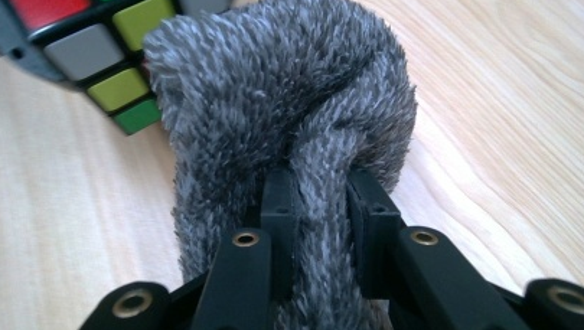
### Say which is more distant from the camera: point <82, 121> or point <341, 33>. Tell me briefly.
Looks like point <82, 121>.

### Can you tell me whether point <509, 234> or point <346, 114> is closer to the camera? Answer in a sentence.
Point <346, 114> is closer to the camera.

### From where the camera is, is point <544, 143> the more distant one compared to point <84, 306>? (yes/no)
yes

